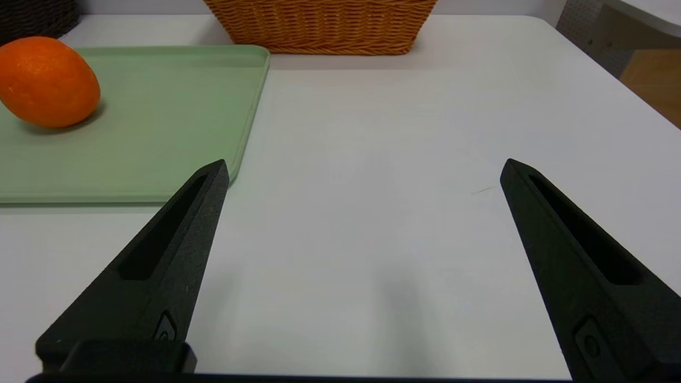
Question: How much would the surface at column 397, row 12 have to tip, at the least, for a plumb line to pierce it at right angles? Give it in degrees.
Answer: 70°

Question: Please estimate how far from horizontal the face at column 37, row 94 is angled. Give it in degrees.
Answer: 79°

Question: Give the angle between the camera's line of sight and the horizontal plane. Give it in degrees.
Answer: 44°

